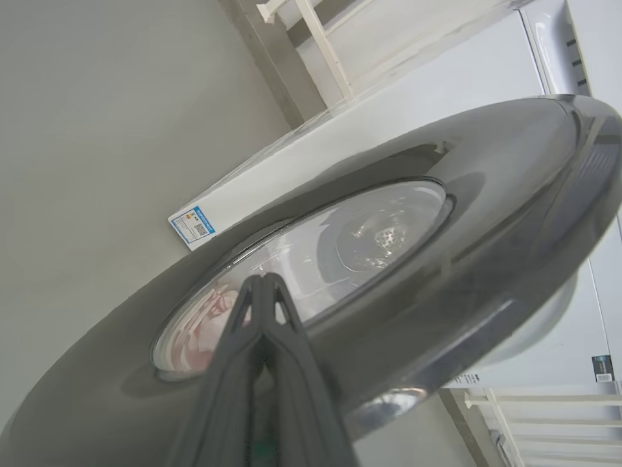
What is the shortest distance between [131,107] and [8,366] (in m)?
0.565

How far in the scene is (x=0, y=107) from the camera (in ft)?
1.533

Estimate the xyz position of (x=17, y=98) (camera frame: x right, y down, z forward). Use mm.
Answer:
(-533, -246, 489)

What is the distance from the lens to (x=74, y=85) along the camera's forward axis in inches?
22.80

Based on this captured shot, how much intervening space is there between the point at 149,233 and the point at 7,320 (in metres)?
0.287

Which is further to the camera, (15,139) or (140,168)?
(140,168)

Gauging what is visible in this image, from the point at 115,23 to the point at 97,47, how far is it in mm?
95

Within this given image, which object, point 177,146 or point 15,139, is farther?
point 177,146

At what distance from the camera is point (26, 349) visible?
1.416ft

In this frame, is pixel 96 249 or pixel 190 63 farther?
pixel 190 63

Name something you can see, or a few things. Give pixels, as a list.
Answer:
- white slatted rack (572, 414)
- door (506, 215)

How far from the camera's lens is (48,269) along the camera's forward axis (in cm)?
48.0

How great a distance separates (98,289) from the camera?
53.9 cm

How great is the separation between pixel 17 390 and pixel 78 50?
2.166ft

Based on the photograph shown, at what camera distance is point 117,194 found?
1.996ft

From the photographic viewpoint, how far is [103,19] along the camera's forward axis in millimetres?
655

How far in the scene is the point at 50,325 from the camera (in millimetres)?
465

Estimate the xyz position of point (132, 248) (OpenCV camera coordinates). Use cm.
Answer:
(-36.7, 3.2, 60.9)
